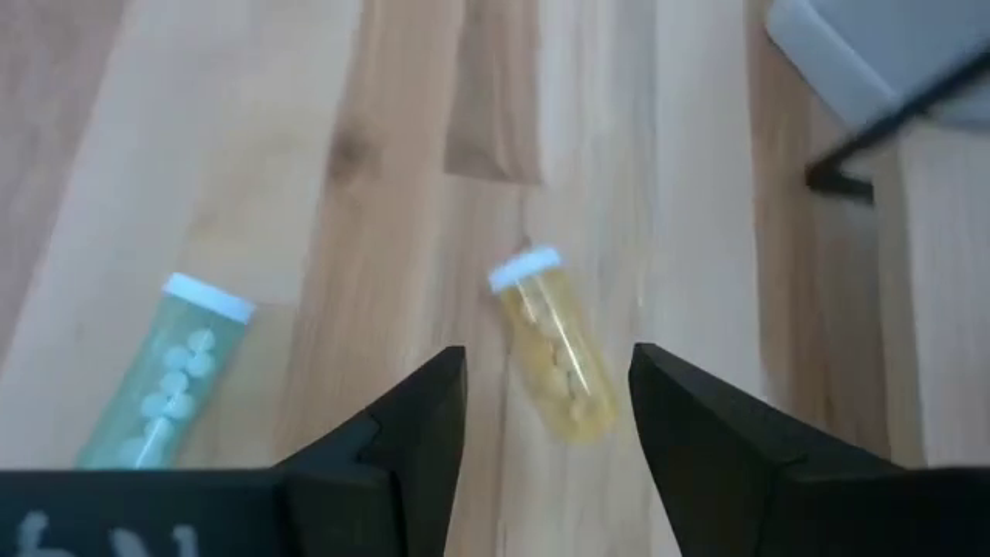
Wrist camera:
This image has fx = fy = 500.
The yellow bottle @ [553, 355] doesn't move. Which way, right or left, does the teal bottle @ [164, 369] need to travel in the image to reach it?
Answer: right
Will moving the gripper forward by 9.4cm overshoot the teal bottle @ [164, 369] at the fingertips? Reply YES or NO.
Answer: YES
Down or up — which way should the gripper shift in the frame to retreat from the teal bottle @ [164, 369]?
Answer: up
